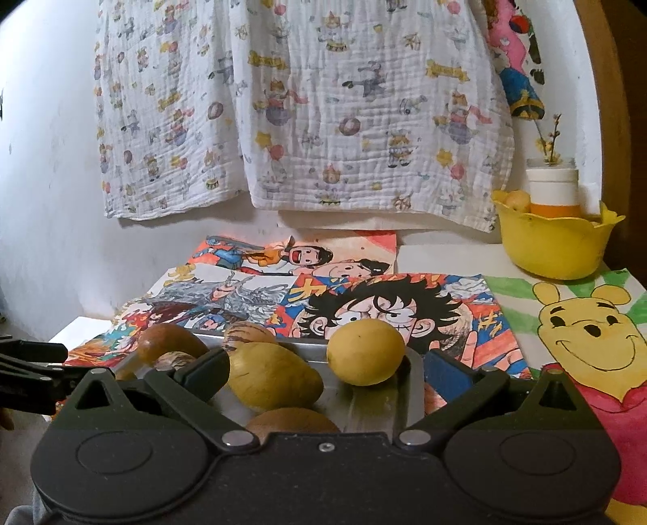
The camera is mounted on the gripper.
Toward the yellow fruit seen at 364,352, the yellow bowl seen at 565,248 must move in the image in this vertical direction: down.
If the robot picked up the yellow fruit seen at 364,352, it would carry it to the brown fruit seen at 158,339 by moving it to the left in the frame.
If the robot picked up the yellow bowl seen at 565,248, it would carry it to the yellow fruit seen at 364,352 by moving it to the left in the frame.
the on-screen vertical direction for getting the yellow bowl seen at 565,248 to the brown fruit seen at 158,339 is down
